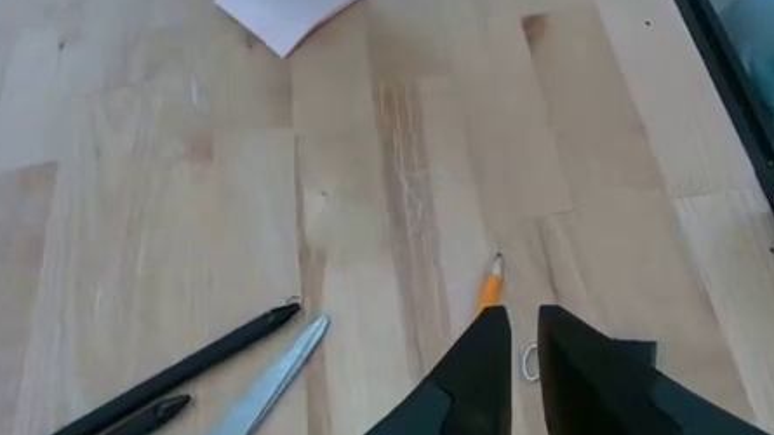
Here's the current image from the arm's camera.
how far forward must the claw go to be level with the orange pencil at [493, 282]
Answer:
141 millimeters along the approach axis.
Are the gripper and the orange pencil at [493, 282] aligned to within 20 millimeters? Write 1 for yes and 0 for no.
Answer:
0
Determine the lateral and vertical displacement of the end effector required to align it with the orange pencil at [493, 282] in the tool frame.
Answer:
It's 2 millimeters to the right and 59 millimeters down.
